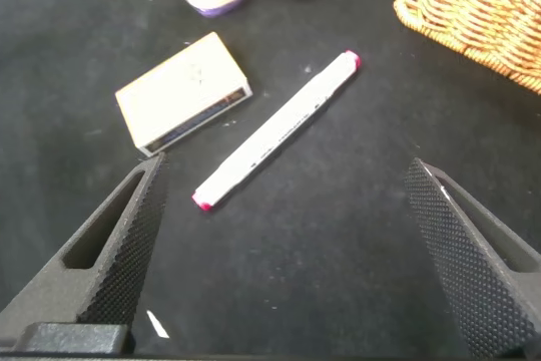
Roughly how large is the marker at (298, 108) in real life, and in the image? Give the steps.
Actual span: about 15.0 cm
Edge pixels: (197, 204), (356, 55)
Span in pixels = sqrt((356 - 197)^2 + (204 - 55)^2) = 218 px
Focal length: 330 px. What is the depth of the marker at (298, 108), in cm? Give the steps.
Distance = focal length * actual span / span in pixels = 330 * 15.0 / 218 = 22.7 cm
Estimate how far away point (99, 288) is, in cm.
7.4
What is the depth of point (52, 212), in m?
0.259
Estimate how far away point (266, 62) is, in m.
0.258
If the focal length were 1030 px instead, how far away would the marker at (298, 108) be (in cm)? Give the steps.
Distance = focal length * actual span / span in pixels = 1030 * 15.0 / 218 = 70.9 cm
